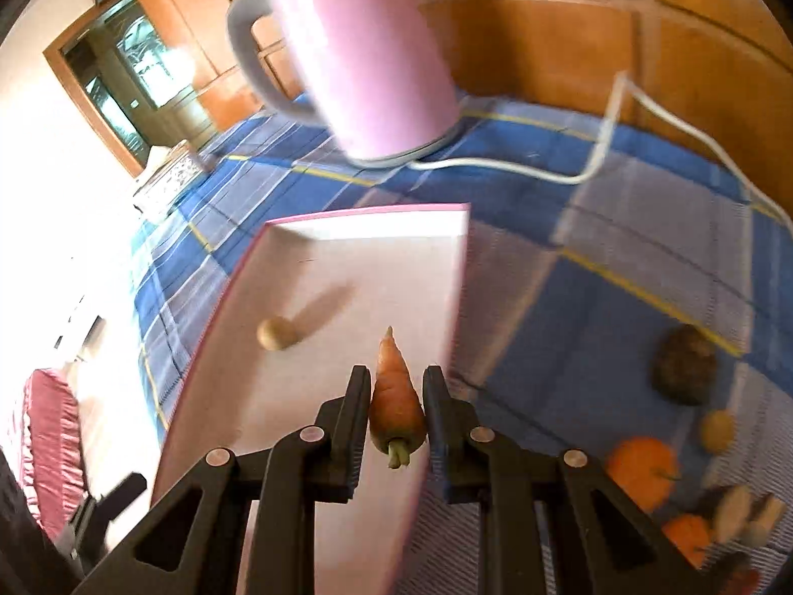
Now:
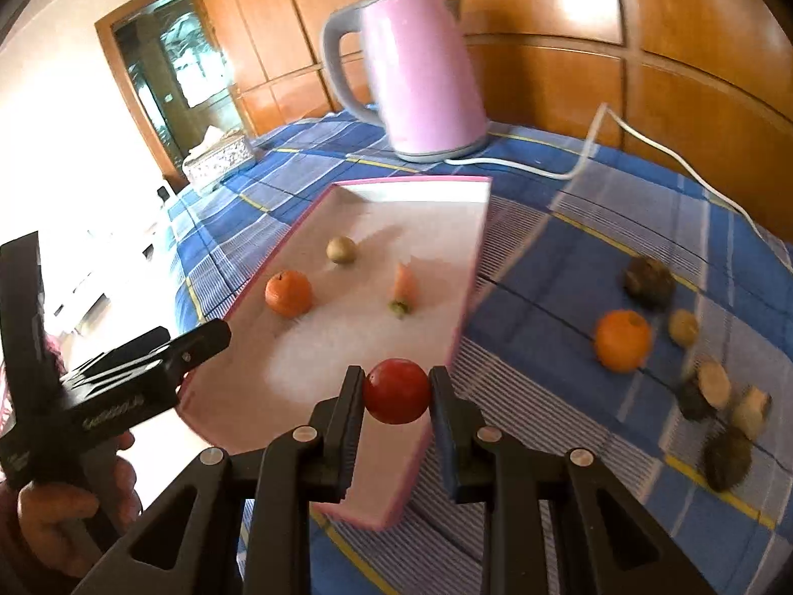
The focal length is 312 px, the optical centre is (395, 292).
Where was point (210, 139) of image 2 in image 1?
[155, 161]
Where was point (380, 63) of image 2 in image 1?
[304, 49]
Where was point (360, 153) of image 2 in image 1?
[309, 158]
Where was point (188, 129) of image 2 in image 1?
[159, 130]
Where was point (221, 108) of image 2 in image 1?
[189, 104]
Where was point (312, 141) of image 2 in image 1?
[263, 142]
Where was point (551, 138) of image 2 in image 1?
[547, 115]
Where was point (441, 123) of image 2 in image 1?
[397, 115]
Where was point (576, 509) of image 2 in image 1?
on the gripper
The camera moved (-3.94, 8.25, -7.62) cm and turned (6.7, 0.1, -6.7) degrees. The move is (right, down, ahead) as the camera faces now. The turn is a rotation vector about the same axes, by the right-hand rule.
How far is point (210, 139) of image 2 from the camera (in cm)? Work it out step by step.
In image 1: (155, 161)
Lens distortion: too large to triangulate
Depth ~ 57.2 cm
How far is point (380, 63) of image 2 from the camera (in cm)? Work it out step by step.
In image 1: (304, 49)
Lens distortion: too large to triangulate
Depth ~ 31.3 cm
